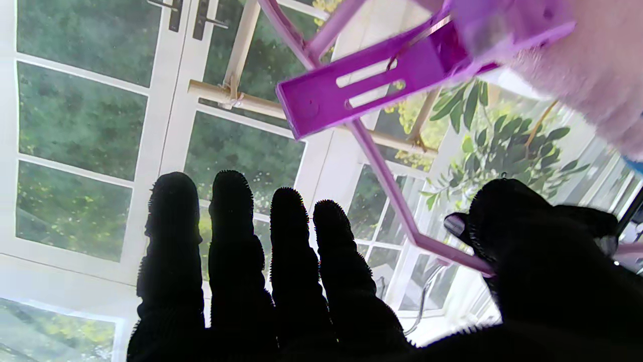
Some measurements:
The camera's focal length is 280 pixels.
(1) What distance separates the spot at 297,20 from the camera? Round it.
Solution: 50 centimeters
(2) Along the viewing direction, how far away is the spot at 488,113? Round it.
Solution: 62 centimeters
(3) For this image, determine the depth of the spot at 123,307. Round it.
Solution: 60 centimeters
(4) Checking: how far is the spot at 62,347 from my camera right now? Round it.
Solution: 61 centimeters
